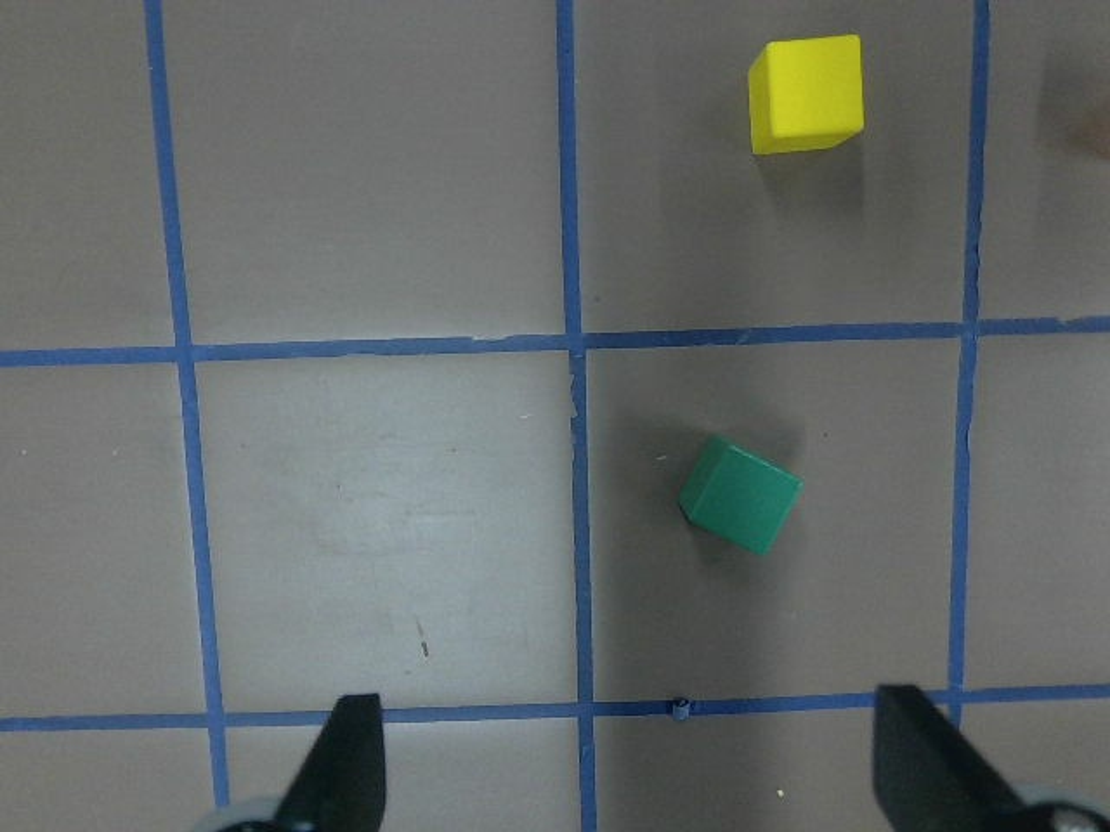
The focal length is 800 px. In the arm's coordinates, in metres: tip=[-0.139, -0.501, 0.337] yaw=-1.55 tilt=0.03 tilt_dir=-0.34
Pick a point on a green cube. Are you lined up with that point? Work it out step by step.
Green cube: pixel (739, 496)
Where the gripper would land: (578, 466)
Offset right in the image ≈ 0.089 m
Offset up in the image ≈ -0.012 m
Image right, in the arm's axes = (cos(yaw), sin(yaw)) = (cos(-1.55), sin(-1.55)) = (0.021, -1.000)
Image up, in the arm's axes = (-sin(yaw), cos(yaw)) = (1.000, 0.021)
Move = offset right × image right + offset up × image up = 0.089 × (0.021, -1.000) + (-0.012) × (1.000, 0.021) = (-0.010, -0.089) m
Target = tip + move = (-0.139, -0.501) + (-0.010, -0.089) = (-0.149, -0.590) m
Distance to move = √((-0.010)² + (-0.089)²) = 0.090 m
Lined up (within 0.02 m)? 0.090 ≥ 0.02, so no
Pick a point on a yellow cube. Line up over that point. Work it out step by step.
Yellow cube: pixel (805, 92)
Where the gripper would land: (578, 466)
Offset right in the image ≈ 0.123 m
Offset up in the image ≈ 0.205 m
Image right, in the arm's axes = (cos(yaw), sin(yaw)) = (cos(-1.55), sin(-1.55)) = (0.021, -1.000)
Image up, in the arm's axes = (-sin(yaw), cos(yaw)) = (1.000, 0.021)
Move = offset right × image right + offset up × image up = 0.123 × (0.021, -1.000) + 0.205 × (1.000, 0.021) = (0.208, -0.119) m
Target = tip + move = (-0.139, -0.501) + (0.208, -0.119) = (0.069, -0.620) m
Distance to move = √(0.208² + (-0.119)²) = 0.240 m
Already lined up (within 0.02 m)? 0.240 ≥ 0.02, so no
